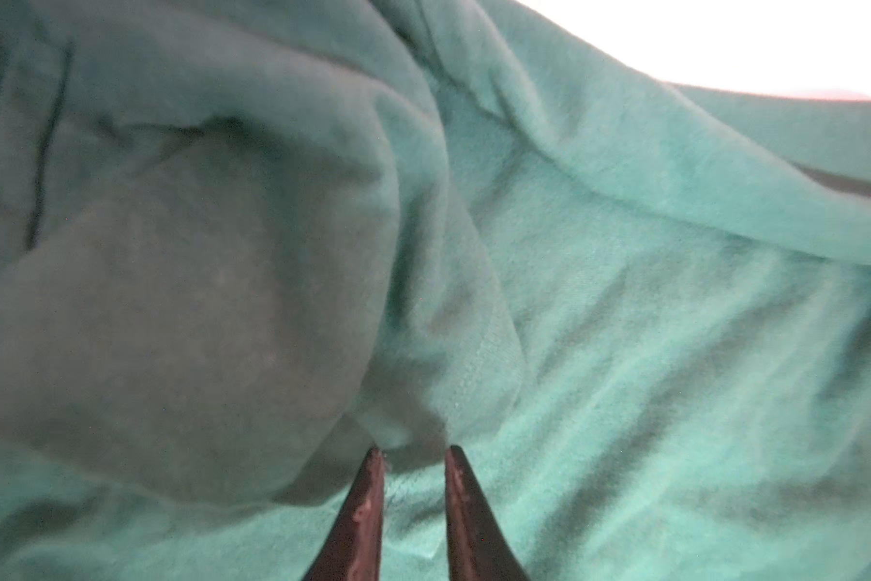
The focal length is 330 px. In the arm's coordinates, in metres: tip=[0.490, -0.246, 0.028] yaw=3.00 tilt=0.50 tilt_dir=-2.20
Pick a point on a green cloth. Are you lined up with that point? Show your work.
Green cloth: pixel (617, 333)
Spot straight below the gripper: (401, 461)
Error right in the picture: about 0.074 m
Error up in the picture: about 0.035 m
Picture right, in the arm's axes = (cos(yaw), sin(yaw)) = (cos(3.00), sin(3.00)) = (-0.990, 0.141)
Picture up, in the arm's axes = (-sin(yaw), cos(yaw)) = (-0.141, -0.990)
Move = error right * picture right + error up * picture up = 0.074 * (-0.990, 0.141) + 0.035 * (-0.141, -0.990) = (-0.078, -0.024) m
New position = tip + move = (0.490, -0.246) + (-0.078, -0.024) = (0.412, -0.270) m
Length of the move = sqrt((-0.078)^2 + (-0.024)^2) = 0.082 m
Lined up (within 0.02 m)? 0.082 >= 0.02, so no
